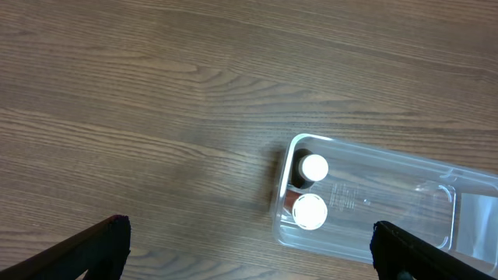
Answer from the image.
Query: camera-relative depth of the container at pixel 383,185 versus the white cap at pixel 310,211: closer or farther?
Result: farther
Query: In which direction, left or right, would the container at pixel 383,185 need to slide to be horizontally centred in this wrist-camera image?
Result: left
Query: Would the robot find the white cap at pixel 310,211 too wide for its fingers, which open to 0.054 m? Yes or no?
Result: no
